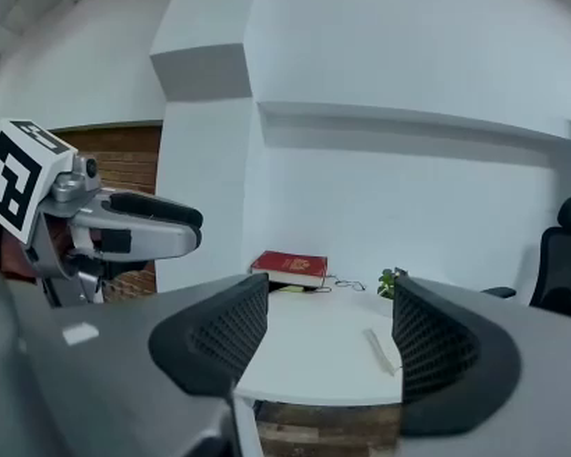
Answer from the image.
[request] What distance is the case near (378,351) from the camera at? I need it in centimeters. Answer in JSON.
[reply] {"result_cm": 45.7}
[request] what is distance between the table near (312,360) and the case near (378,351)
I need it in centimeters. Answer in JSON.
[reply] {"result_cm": 15.3}
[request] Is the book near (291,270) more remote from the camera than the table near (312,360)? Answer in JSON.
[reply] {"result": true}
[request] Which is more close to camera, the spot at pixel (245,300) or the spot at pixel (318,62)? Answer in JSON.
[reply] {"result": "spot at pixel (245,300)"}
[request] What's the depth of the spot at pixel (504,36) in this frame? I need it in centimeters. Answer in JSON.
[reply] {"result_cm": 38.0}
